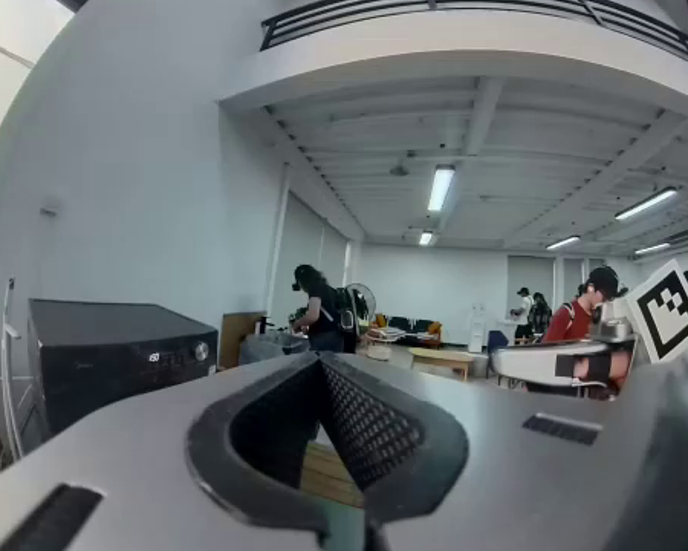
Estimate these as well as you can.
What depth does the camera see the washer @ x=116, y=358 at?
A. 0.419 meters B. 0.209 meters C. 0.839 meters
A. 0.419 meters

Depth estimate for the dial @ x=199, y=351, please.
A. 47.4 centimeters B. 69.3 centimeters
B. 69.3 centimeters

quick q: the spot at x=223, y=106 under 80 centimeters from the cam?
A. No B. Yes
A. No

